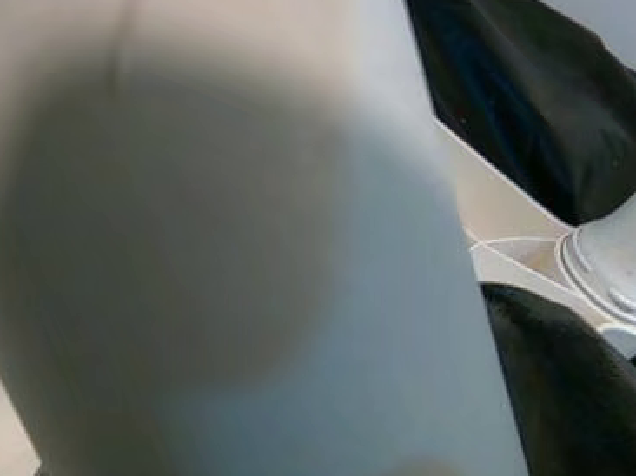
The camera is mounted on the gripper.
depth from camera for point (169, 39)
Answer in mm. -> That's 55 mm.
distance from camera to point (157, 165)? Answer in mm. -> Somewhere near 55 mm.
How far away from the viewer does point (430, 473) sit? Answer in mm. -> Maybe 57 mm.
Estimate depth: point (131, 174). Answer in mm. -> I'd say 55 mm.
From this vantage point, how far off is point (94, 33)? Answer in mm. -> I'd say 53 mm.
